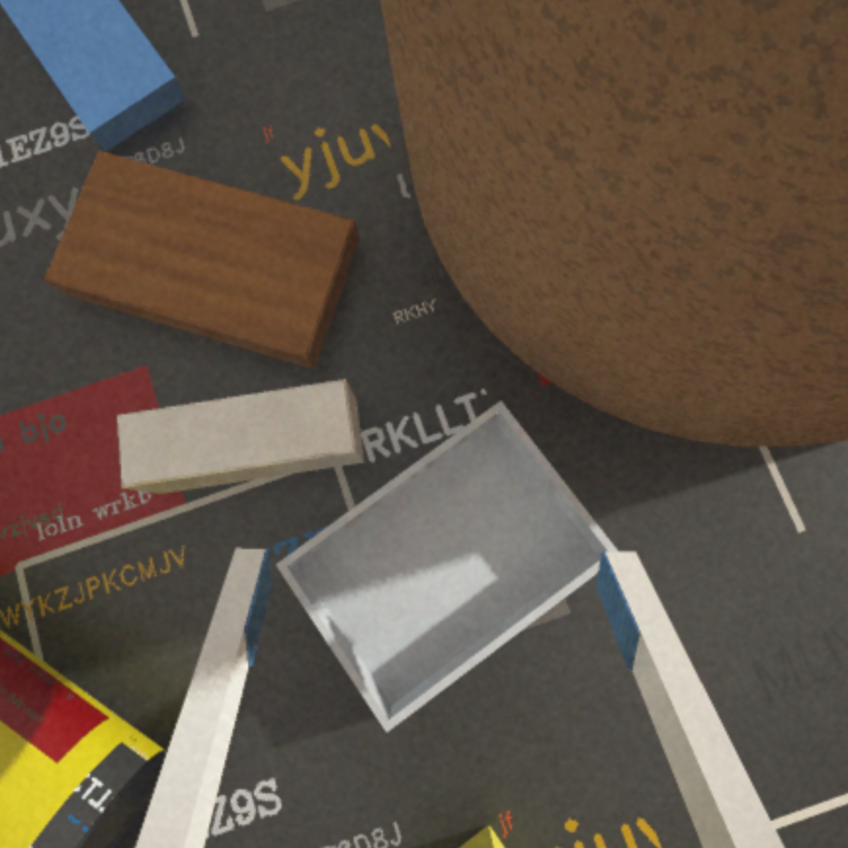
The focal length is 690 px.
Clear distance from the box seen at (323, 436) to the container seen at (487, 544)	0.4 inches
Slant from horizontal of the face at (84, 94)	0 deg
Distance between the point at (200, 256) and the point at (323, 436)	2.9 inches
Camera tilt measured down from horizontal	81 deg
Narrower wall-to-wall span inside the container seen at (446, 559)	1.9 inches
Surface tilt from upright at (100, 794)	39 deg
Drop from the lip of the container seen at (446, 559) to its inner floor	0.6 inches
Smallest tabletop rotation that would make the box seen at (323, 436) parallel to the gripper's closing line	9 deg
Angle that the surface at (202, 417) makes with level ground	0 deg
